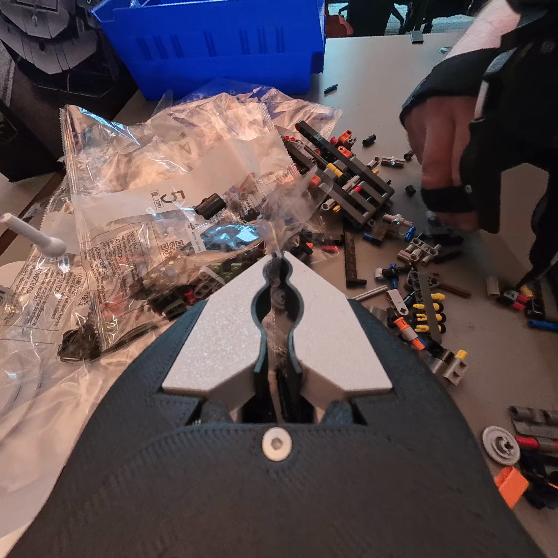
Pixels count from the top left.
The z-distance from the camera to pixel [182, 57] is 33 cm.
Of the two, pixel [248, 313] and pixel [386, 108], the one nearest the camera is pixel [248, 313].
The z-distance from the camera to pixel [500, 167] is 14 cm.
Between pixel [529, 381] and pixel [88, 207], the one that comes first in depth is pixel [529, 381].
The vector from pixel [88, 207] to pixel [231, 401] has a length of 21 cm.
